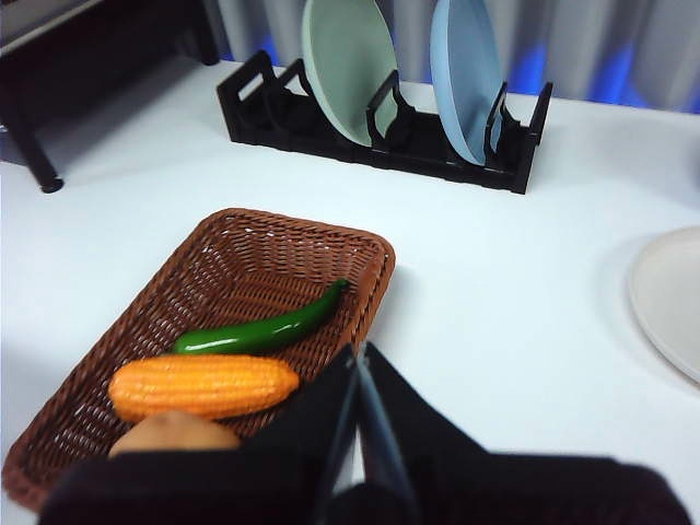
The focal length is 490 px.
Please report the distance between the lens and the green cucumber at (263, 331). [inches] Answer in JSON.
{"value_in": 16.0}
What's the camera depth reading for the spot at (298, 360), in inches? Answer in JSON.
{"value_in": 16.6}
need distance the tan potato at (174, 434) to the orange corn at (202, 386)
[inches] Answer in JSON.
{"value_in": 1.7}
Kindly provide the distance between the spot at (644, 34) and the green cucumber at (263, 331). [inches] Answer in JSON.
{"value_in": 25.1}
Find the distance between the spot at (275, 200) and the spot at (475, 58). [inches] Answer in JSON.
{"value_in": 11.7}
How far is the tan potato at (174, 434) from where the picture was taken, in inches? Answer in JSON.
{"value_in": 12.6}
